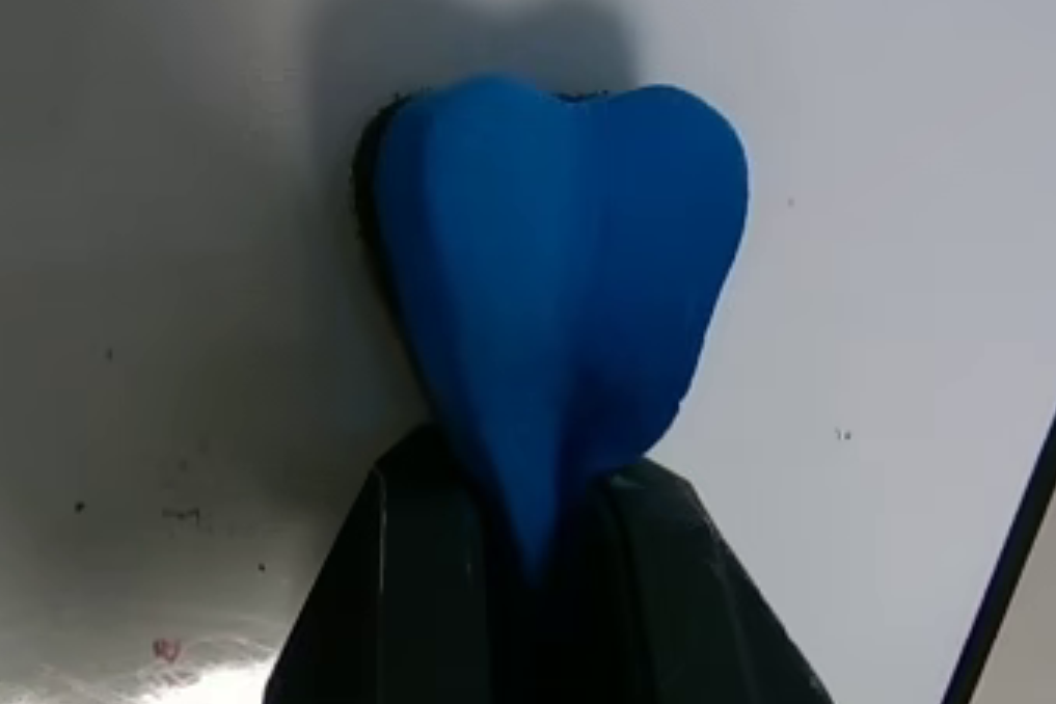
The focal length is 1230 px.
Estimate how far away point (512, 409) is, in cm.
10.8
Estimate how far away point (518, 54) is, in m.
0.125
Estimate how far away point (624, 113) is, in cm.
11.1
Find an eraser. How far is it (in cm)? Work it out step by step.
Position in the image: (552, 285)
Edge pixels: (419, 363), (742, 231)
Size in the image = √((742 − 419)² + (363 − 231)²) = 349 px
Real size ≈ 3.3 cm
Depth = focal length × real size ÷ size in the image = 1230 × 3.3 ÷ 349 = 11.6 cm
